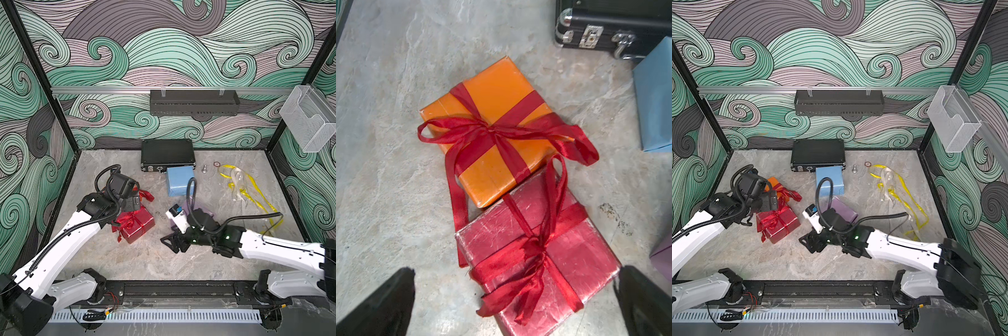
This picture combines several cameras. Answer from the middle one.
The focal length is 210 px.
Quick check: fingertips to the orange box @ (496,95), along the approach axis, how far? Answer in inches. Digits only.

7.8

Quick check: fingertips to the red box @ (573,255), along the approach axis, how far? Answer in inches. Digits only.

3.5

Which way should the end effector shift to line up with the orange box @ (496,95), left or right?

left

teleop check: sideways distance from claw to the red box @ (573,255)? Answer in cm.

6.1 right

